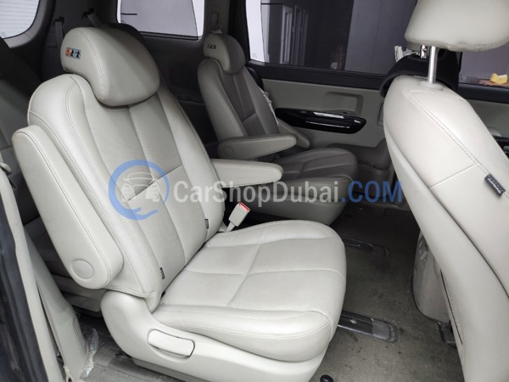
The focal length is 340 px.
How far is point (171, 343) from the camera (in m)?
0.912
